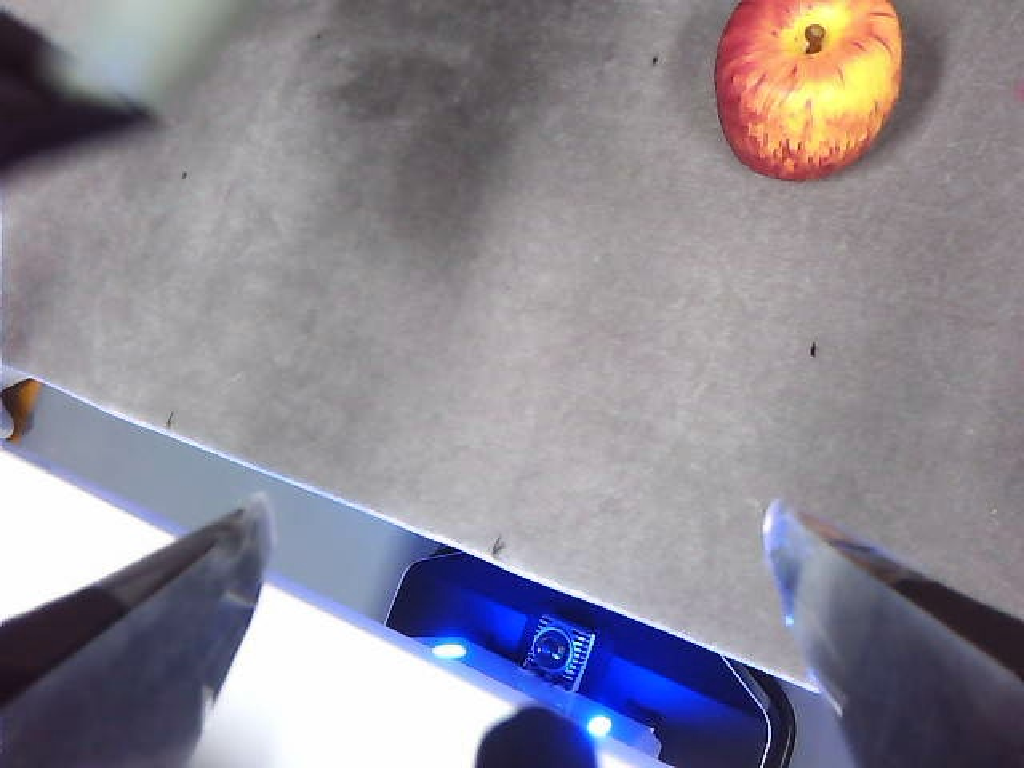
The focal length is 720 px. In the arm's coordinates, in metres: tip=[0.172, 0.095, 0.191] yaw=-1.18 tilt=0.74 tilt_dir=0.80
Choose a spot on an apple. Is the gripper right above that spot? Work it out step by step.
Apple: pixel (805, 68)
Spot straight below the gripper: (672, 568)
Offset right in the picture ≈ 0.066 m
Offset up in the picture ≈ 0.172 m
Picture right, in the arm's axes = (cos(yaw), sin(yaw)) = (cos(-1.18), sin(-1.18)) = (0.381, -0.925)
Picture up, in the arm's axes = (-sin(yaw), cos(yaw)) = (0.925, 0.381)
Move = offset right × picture right + offset up × picture up = 0.066 × (0.381, -0.925) + 0.172 × (0.925, 0.381) = (0.184, 0.004) m
Target = tip + move = (0.172, 0.095) + (0.184, 0.004) = (0.356, 0.099) m
Distance to move = √(0.184² + 0.004²) = 0.184 m
Lined up (within 0.02 m)? 0.184 ≥ 0.02, so no
